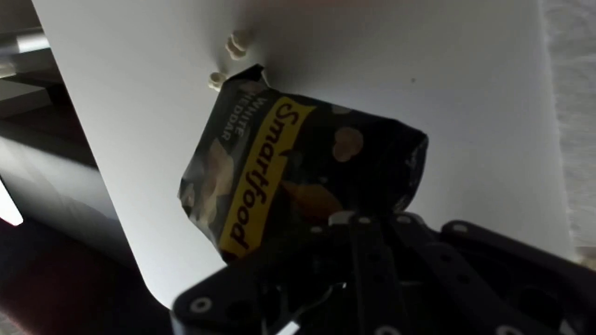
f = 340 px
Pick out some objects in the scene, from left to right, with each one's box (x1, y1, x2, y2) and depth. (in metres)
1. white popcorn piece: [208, 72, 227, 92], 0.294 m
2. white popcorn piece: [225, 36, 246, 60], 0.258 m
3. white popcorn piece: [230, 30, 251, 52], 0.253 m

